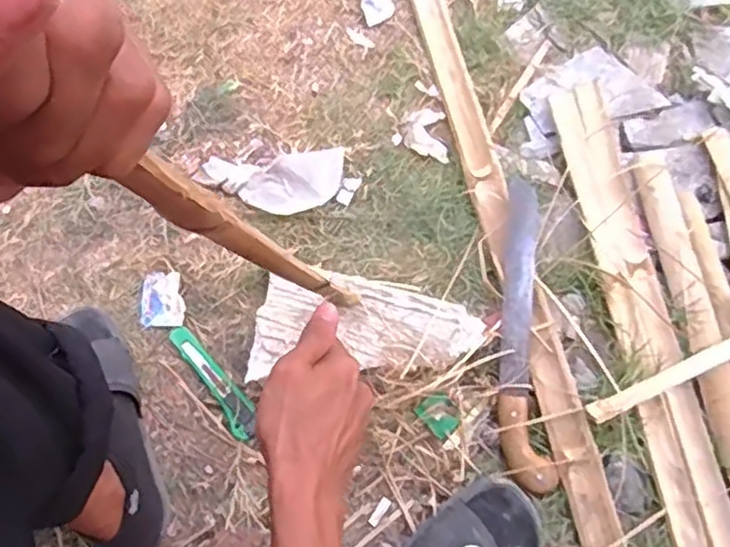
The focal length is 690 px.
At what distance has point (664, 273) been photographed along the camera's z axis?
2.505 ft

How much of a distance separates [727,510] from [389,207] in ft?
1.48

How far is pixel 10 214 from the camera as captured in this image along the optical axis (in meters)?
0.79

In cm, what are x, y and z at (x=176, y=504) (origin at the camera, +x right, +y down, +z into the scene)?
(-19.1, 23.5, 68.6)

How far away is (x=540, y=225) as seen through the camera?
76.1cm

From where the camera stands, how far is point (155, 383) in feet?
2.39

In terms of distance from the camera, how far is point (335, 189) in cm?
79.0

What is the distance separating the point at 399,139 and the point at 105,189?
35.7 centimetres

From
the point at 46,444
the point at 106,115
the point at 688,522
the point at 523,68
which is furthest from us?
the point at 523,68

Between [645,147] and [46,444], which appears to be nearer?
[46,444]

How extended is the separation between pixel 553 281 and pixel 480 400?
0.507ft

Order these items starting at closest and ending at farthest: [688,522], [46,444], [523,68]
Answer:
[46,444] < [688,522] < [523,68]

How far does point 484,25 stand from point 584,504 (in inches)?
22.59

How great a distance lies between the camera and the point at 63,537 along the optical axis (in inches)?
25.92

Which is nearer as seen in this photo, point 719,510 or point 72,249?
point 719,510

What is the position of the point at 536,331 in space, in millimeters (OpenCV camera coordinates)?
(177, 60, 727)

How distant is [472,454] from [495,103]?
16.49 inches

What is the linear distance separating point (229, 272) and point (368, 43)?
34.8 cm

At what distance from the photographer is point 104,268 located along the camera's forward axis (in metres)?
0.77

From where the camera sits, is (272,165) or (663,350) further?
(272,165)

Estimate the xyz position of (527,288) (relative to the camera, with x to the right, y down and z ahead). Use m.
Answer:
(0.170, 0.016, 0.739)

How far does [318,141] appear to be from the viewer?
82.4 cm

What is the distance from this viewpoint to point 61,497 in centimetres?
48.3
